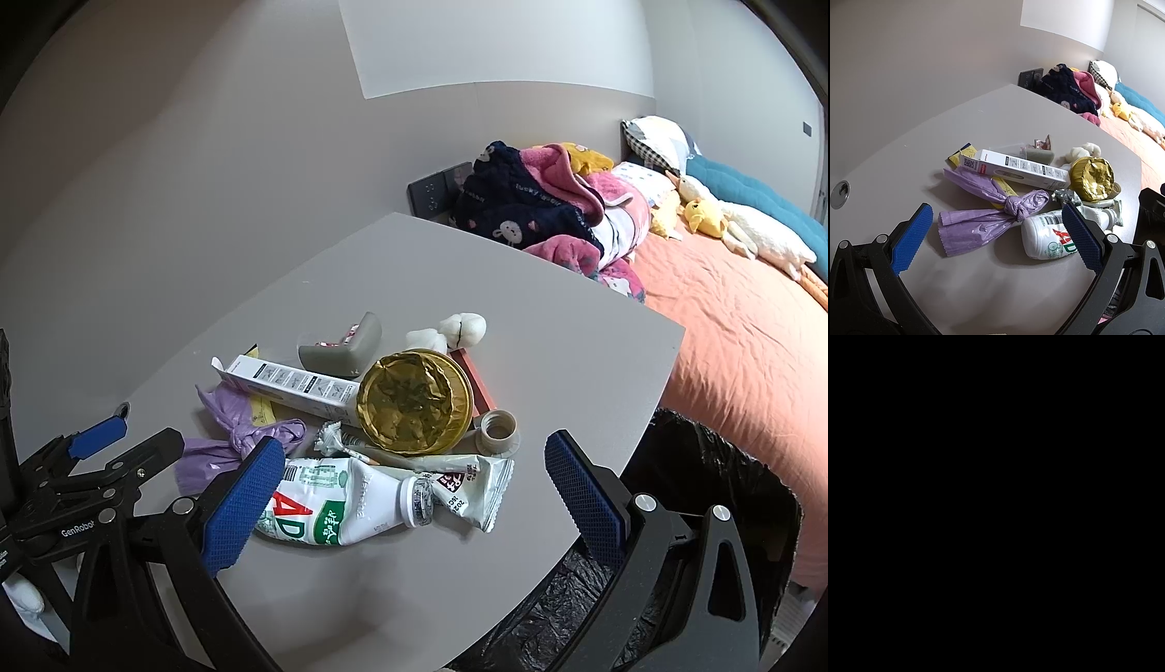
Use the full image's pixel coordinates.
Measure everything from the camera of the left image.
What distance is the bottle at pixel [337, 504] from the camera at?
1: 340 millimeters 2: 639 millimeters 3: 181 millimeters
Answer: 3
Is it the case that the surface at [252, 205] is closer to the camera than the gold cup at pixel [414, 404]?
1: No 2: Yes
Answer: 1
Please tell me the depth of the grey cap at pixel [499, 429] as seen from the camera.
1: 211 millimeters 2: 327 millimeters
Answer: 1
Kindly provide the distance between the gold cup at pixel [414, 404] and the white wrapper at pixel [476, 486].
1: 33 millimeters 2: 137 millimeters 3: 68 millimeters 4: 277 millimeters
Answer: 3
